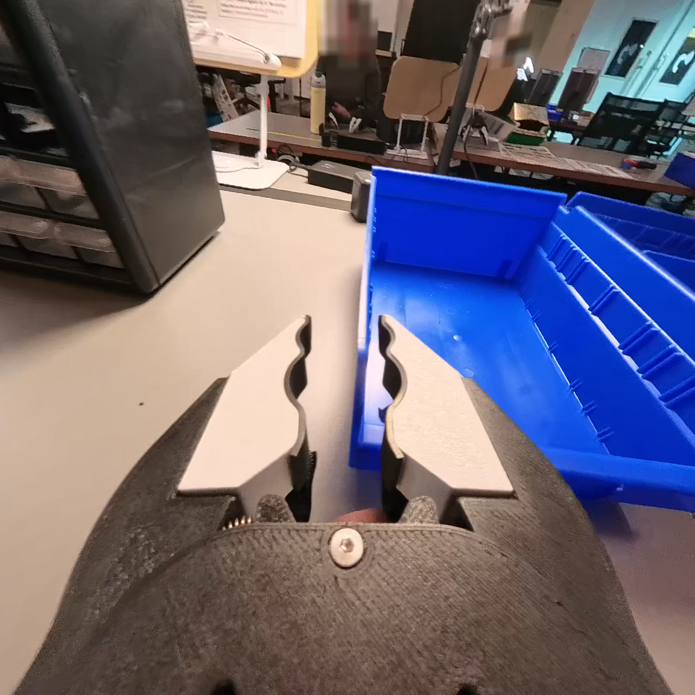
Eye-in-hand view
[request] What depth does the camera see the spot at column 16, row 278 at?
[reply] approx. 11.1 inches
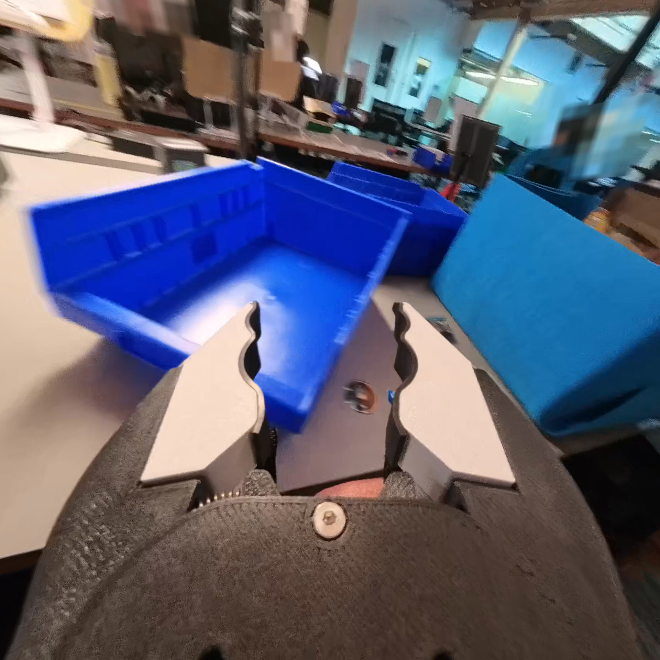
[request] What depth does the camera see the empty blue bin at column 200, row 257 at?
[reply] approx. 12.4 inches
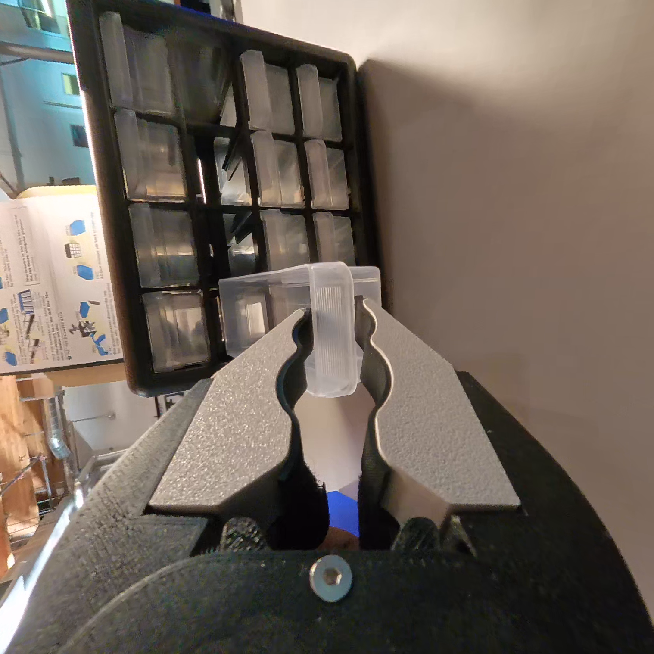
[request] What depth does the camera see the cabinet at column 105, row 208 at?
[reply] approx. 9.1 inches
